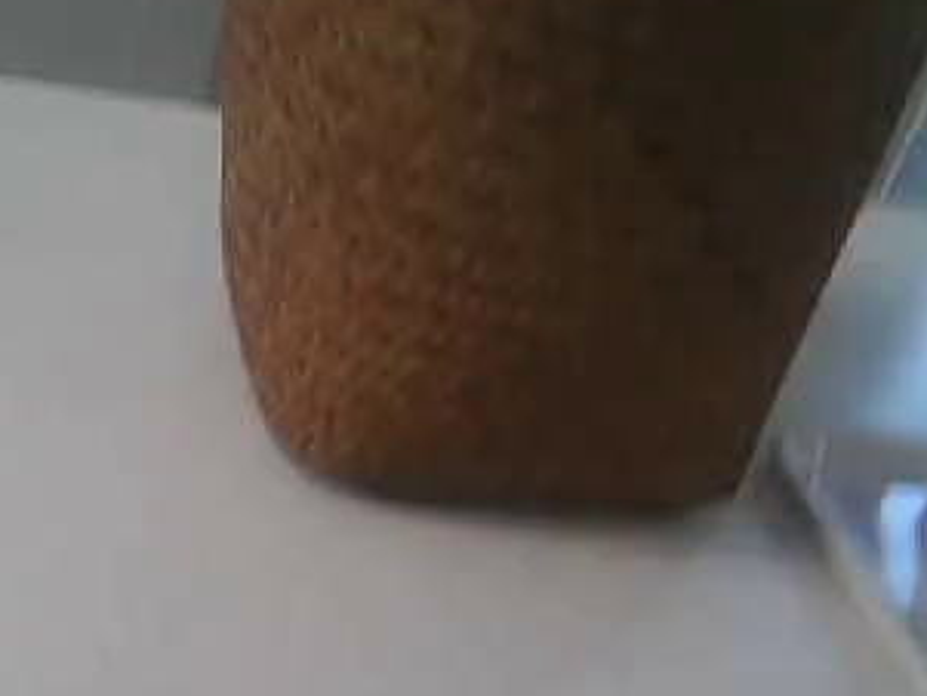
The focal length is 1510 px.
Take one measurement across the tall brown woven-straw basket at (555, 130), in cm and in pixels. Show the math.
Actual span ≈ 18.5 cm
Opposite edges: (226, 195), (863, 195)
Span in pixels = 863 − 226 = 637 px
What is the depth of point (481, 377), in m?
0.43
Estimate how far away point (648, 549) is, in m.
0.49
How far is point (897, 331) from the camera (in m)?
0.71
